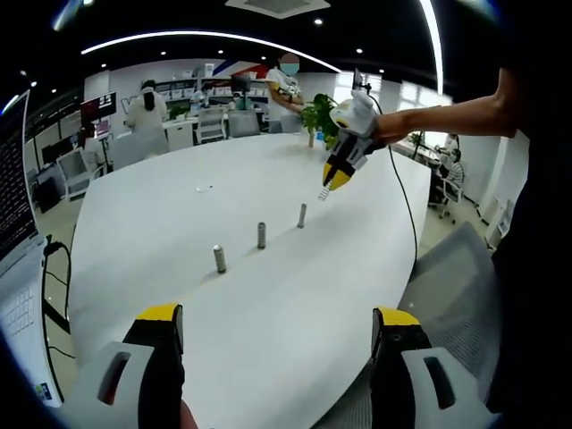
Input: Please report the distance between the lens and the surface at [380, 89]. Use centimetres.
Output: The camera is 397.7 centimetres from the surface at [380, 89].
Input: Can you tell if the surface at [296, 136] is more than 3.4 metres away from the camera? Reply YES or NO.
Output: NO
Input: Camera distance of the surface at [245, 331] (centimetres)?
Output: It's roughly 23.0 centimetres from the lens.
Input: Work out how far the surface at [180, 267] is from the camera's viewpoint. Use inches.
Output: Maybe 12.0 inches.
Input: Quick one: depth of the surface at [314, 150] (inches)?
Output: It's roughly 41.2 inches from the lens.
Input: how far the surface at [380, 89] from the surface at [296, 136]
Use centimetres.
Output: That's roughly 501.4 centimetres.
